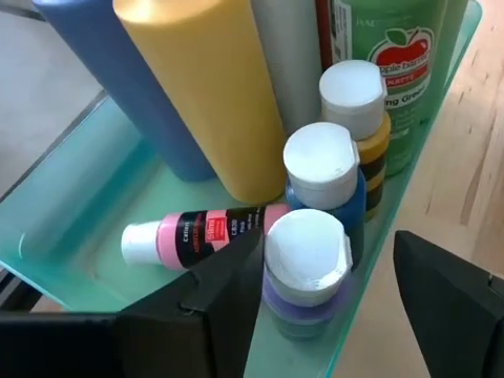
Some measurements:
Working rightmost-first in the camera view, which should be grasped before the other, the purple bottle located at (303, 275) or the pink-labelled bottle located at (198, 229)?
Answer: the purple bottle
From the wrist camera's view, on which side of the gripper, right or left, could another object sit without sharing the pink-labelled bottle located at (198, 229)'s side?
Answer: right
If this scene were split into depth-ordered layers for compositing, would the layer for the purple bottle located at (303, 275) sit below the layer for the pink-labelled bottle located at (198, 229)?
Answer: no
If a ripple spread out evenly in all directions from the camera, which object would it pass first, the pink-labelled bottle located at (198, 229) or the purple bottle located at (303, 275)?
Answer: the purple bottle
